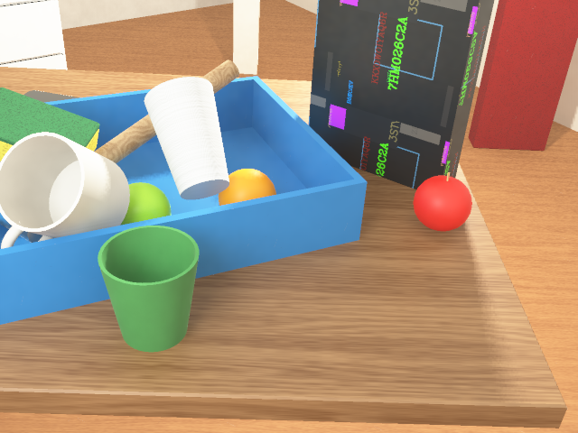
Query: Determine whether the cup at pixel (151, 303) is located at a distance greater than 30 cm from the camera.
A) No
B) Yes
Result: B
Query: Of the spot at (477, 115) and the mug at pixel (54, 186), which is a longer way from the camera?
A) the mug at pixel (54, 186)
B) the spot at (477, 115)
Result: B
Query: depth from camera for the spot at (107, 134)
A) 328 cm
B) 170 cm
C) 88 cm
D) 45 cm
Result: C
Query: Less than 400 cm between the lens and the spot at (531, 217)?
A) No
B) Yes
Result: B
Query: Compared with the spot at (201, 277), is the spot at (238, 138) farther from the camera?
A) Yes
B) No
Result: A
Query: 150 cm: is the spot at (425, 143) farther than that from the camera?
A) No
B) Yes
Result: A
Query: Calculate the distance from the mug at pixel (54, 186) to the cup at pixel (151, 303).
A) 4 cm
B) 2 cm
C) 9 cm
D) 20 cm
Result: D
